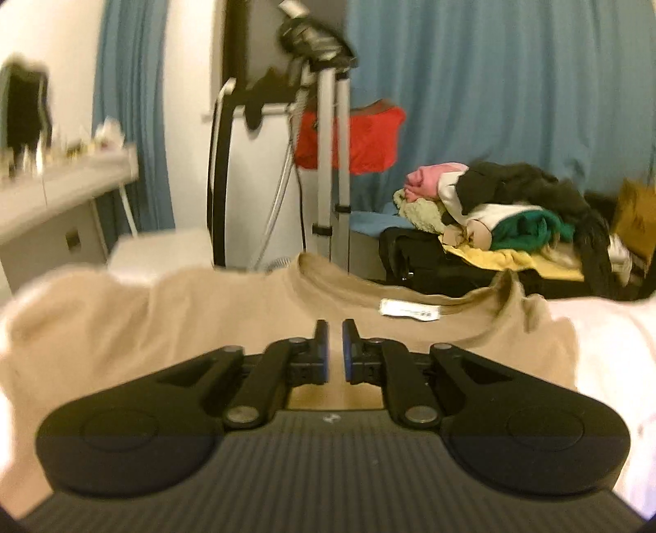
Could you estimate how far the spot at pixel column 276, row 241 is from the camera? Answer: 1.344 m
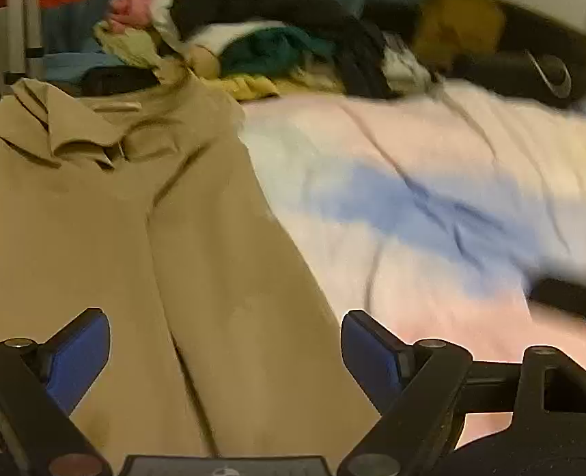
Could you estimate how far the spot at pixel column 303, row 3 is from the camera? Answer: 1.155 m
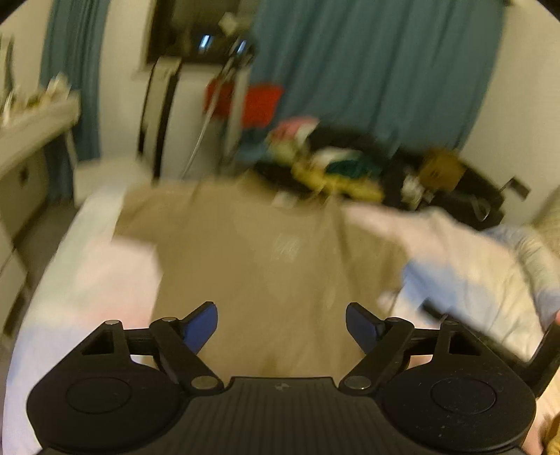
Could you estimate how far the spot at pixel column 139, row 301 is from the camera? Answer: 0.358 m
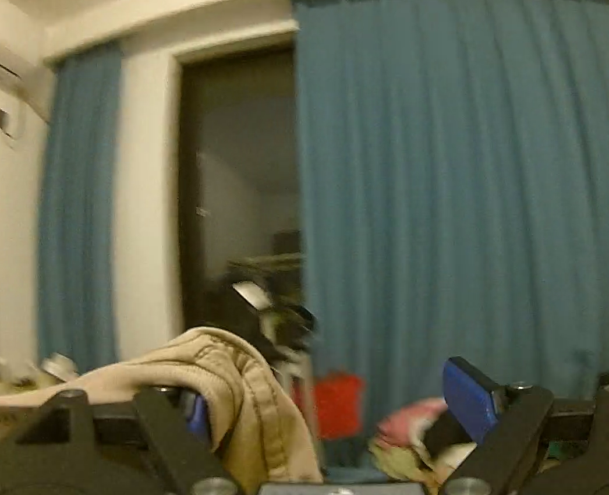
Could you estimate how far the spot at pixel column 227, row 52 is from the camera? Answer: 1.955 m
